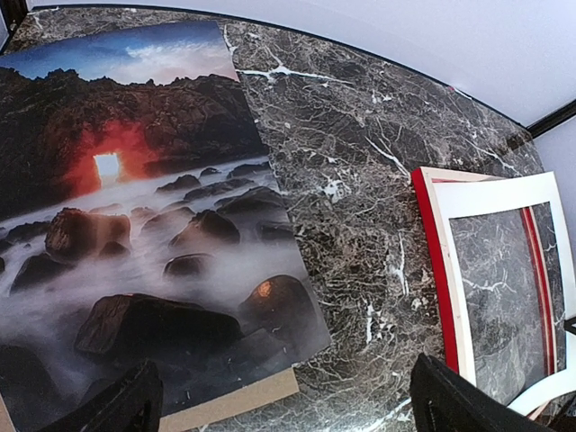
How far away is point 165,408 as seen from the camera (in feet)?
0.650

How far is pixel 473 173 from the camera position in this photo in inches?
16.04

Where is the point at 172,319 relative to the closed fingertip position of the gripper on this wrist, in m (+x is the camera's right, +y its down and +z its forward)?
(-0.087, 0.027, 0.131)

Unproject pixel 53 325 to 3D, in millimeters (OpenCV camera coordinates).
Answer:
(-177, 85, 187)

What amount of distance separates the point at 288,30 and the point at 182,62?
191 mm

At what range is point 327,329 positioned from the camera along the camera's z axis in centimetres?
26.9

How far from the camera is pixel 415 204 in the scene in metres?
0.360

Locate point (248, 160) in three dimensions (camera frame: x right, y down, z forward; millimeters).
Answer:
(-30, -53, 287)

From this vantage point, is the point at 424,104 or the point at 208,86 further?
the point at 424,104

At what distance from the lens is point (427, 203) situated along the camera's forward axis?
1.138 ft

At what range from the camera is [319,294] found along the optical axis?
279mm

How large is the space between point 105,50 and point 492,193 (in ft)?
1.920

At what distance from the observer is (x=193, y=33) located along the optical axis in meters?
0.315

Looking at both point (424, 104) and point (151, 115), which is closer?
point (151, 115)

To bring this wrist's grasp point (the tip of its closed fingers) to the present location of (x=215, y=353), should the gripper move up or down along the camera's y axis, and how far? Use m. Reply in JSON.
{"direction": "down", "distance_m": 0.054}

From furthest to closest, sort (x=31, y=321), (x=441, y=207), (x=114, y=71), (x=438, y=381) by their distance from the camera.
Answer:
(x=441, y=207) > (x=114, y=71) > (x=31, y=321) > (x=438, y=381)

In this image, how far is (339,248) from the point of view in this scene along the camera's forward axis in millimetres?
301

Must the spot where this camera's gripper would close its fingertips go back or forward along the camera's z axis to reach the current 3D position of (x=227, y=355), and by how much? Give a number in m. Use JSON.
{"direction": "forward", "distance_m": 0.137}

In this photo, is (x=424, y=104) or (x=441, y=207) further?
(x=424, y=104)

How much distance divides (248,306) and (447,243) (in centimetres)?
24.7

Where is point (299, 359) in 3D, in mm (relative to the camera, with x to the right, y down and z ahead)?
(16, 122, 246)

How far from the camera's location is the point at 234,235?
0.860 ft

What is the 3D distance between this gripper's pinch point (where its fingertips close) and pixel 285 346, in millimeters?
164

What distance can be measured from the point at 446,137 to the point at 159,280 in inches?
17.94

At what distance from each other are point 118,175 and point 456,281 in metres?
0.398

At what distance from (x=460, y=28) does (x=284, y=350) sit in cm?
53.7

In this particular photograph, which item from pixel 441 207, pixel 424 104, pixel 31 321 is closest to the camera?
pixel 31 321
